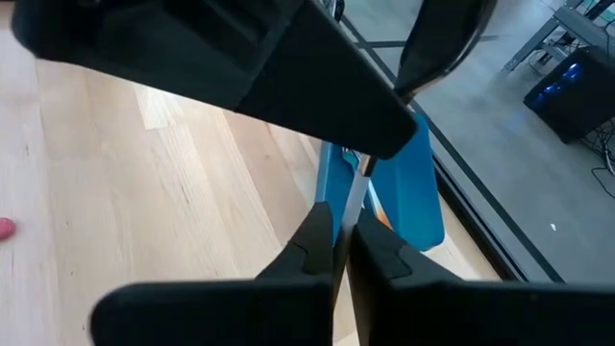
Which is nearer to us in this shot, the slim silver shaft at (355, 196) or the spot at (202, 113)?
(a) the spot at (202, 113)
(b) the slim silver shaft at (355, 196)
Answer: b
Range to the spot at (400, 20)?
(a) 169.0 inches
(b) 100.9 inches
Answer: b
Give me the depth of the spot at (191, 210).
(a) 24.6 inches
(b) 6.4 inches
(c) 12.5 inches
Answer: c
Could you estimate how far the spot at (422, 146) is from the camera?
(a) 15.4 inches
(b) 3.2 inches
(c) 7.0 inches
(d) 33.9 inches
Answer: a
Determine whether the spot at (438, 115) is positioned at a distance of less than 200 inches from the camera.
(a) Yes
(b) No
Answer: a
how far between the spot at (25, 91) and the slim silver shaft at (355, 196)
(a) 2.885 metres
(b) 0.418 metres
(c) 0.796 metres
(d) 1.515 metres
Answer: b
